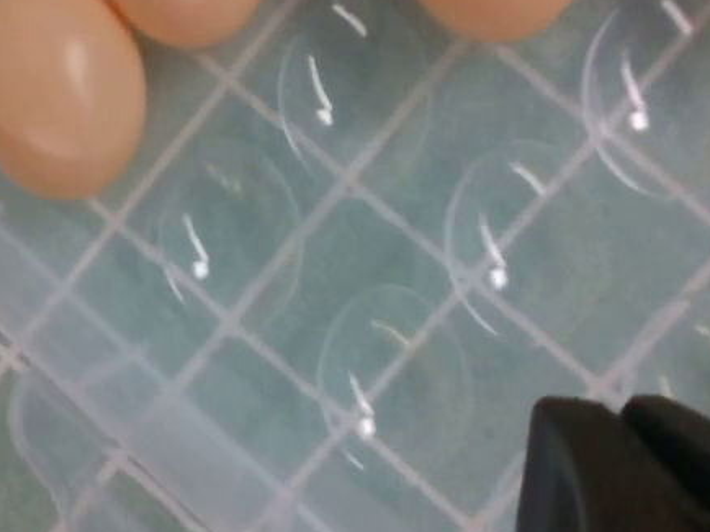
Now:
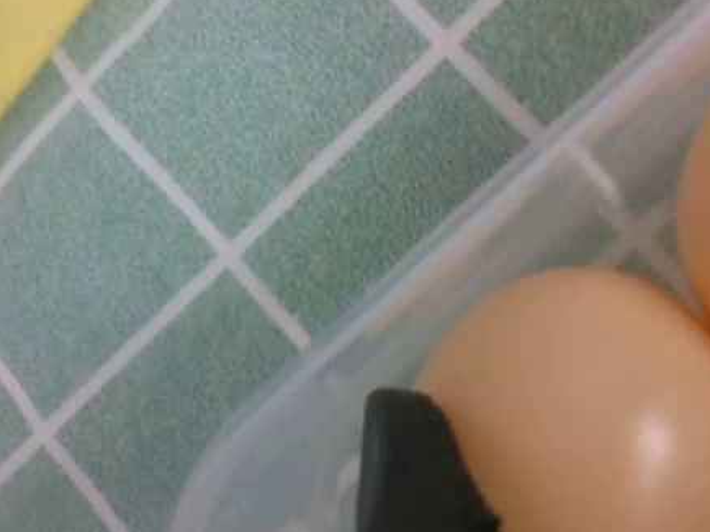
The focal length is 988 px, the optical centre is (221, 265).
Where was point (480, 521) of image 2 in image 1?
on the gripper
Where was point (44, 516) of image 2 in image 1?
out of view
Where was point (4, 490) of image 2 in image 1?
out of view
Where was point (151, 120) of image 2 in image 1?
out of view
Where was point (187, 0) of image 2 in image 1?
out of view
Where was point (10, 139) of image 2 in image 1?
out of view
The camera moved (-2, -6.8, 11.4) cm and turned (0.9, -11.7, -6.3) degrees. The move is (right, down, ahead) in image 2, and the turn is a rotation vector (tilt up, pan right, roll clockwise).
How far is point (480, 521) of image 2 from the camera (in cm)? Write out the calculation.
In image 1: it moves with the camera, so can't triangulate
Depth ≈ 8.3 cm
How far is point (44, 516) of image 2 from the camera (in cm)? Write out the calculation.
In image 1: out of view, so can't triangulate
Depth ≈ 18.2 cm
